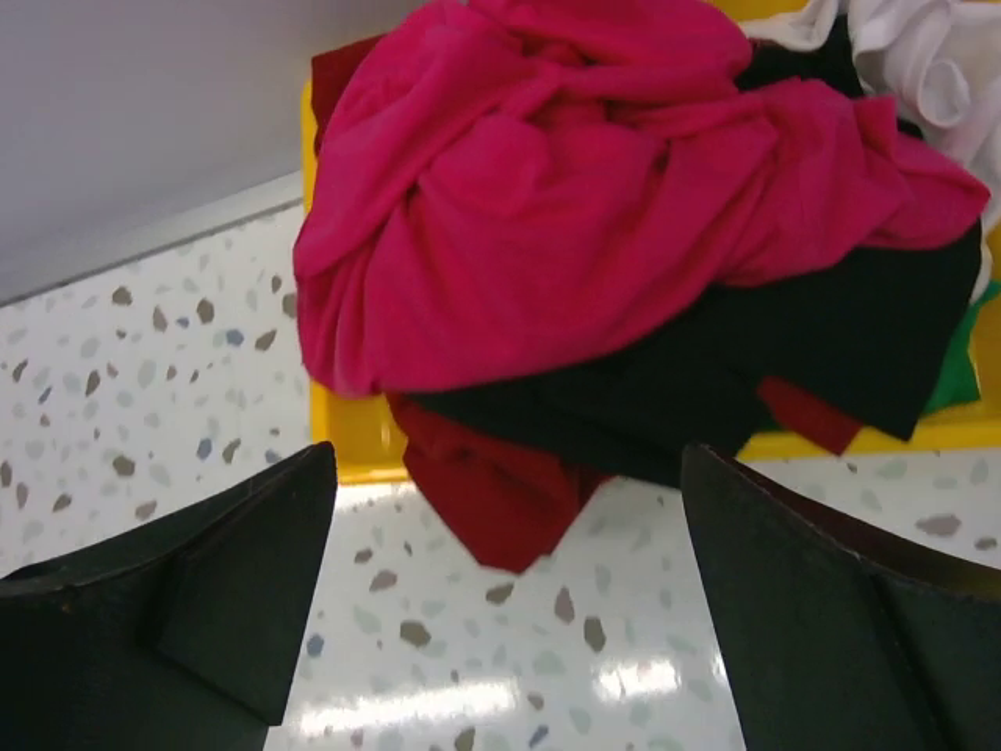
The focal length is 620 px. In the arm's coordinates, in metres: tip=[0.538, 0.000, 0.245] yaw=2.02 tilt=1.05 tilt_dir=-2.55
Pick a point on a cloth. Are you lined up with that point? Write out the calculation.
Cloth: pixel (543, 176)
Where the gripper would land, going straight down: (578, 468)
Offset right in the picture ≈ -0.002 m
Offset up in the picture ≈ 0.104 m
Picture right, in the arm's axes = (cos(yaw), sin(yaw)) = (cos(2.02), sin(2.02)) = (-0.434, 0.901)
Picture up, in the arm's axes = (-sin(yaw), cos(yaw)) = (-0.901, -0.434)
Move = offset right × picture right + offset up × picture up = -0.002 × (-0.434, 0.901) + 0.104 × (-0.901, -0.434) = (-0.093, -0.047) m
New position = tip + move = (0.538, 0.000) + (-0.093, -0.047) = (0.445, -0.047) m
Length of the move = √((-0.093)² + (-0.047)²) = 0.104 m
Lined up (within 0.02 m)? 0.104 ≥ 0.02, so no
